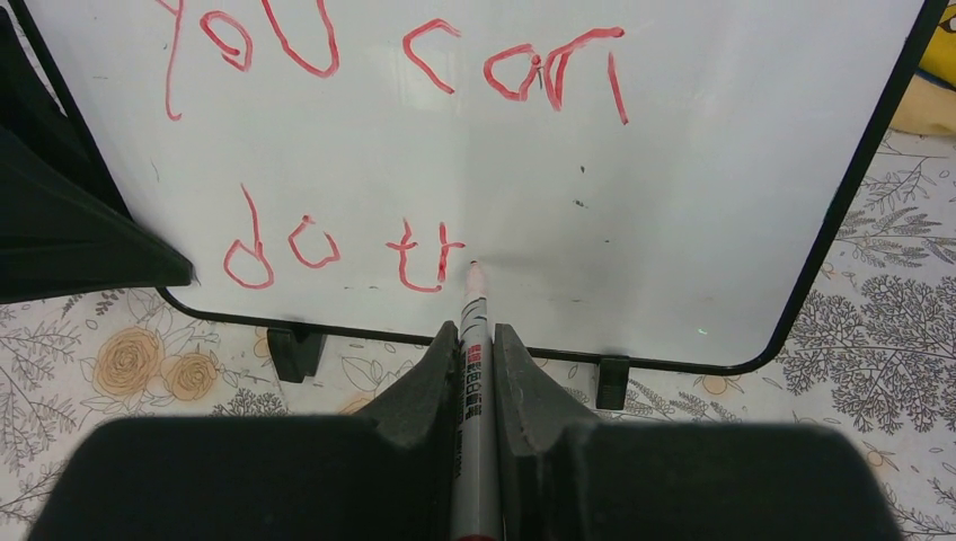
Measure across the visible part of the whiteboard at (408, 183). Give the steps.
Actual span: about 28.9 cm
Opposite edges: (117, 183), (840, 183)
Span in pixels = 840 - 117 = 723 px
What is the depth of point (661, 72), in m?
0.157
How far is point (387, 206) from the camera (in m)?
0.200
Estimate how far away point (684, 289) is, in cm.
20.3
